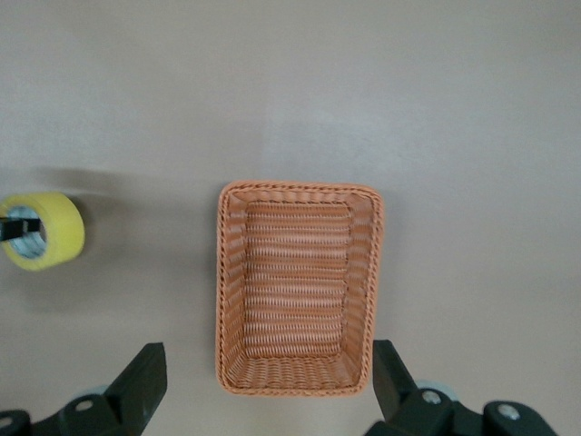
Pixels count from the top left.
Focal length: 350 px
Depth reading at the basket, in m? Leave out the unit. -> 0.595
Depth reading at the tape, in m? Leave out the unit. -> 0.526
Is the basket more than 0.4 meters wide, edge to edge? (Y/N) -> N
